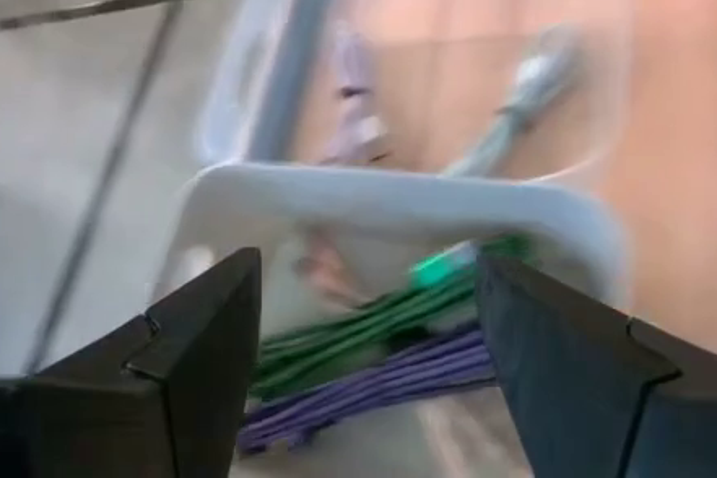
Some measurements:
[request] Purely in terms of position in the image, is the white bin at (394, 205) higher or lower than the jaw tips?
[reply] higher
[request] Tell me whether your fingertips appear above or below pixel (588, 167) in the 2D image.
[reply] below
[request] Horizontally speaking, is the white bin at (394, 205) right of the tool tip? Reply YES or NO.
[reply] YES
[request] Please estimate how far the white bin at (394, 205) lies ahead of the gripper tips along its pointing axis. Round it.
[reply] 5 in
